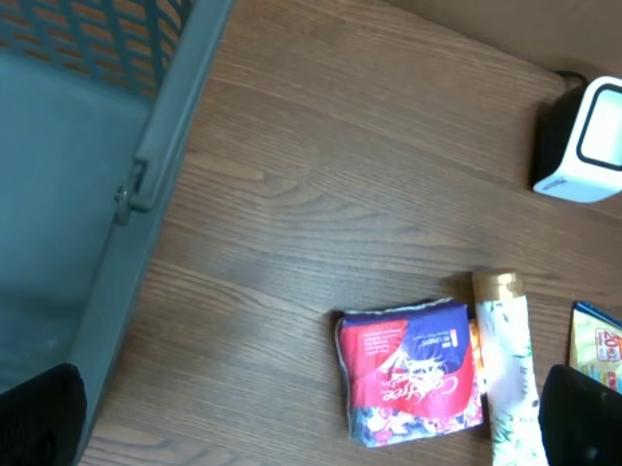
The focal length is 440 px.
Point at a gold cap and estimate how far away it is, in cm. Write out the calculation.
Position in the image: (498, 285)
Opposite edges: (473, 287), (522, 282)
Size in pixels = √((522 - 473)² + (287 - 282)²) = 49 px
Real size ≈ 4.9 cm
Distance from the camera = focal length · real size / size in pixels = 440 · 4.9 / 49 = 44.0 cm
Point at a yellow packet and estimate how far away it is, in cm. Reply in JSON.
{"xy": [617, 355], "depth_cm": 51.7}
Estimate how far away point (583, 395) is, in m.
0.078
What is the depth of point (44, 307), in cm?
39.1
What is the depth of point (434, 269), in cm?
49.2
